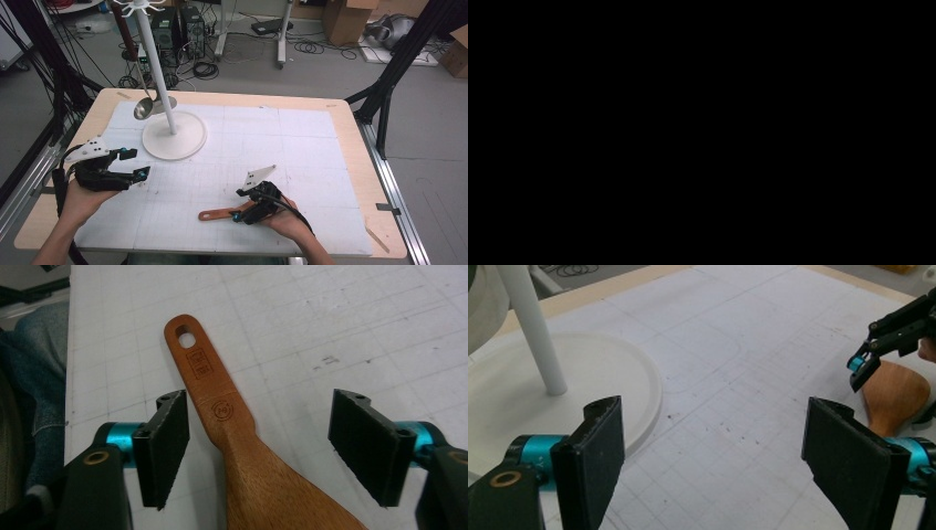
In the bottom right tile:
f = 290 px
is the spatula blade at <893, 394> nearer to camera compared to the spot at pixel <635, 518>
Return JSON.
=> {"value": false}
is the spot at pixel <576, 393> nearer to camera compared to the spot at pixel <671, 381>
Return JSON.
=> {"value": true}
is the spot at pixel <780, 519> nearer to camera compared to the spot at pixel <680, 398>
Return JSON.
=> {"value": true}
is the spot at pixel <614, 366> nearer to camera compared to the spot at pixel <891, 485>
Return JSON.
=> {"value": false}
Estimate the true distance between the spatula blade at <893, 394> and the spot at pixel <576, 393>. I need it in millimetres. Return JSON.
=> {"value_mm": 344}
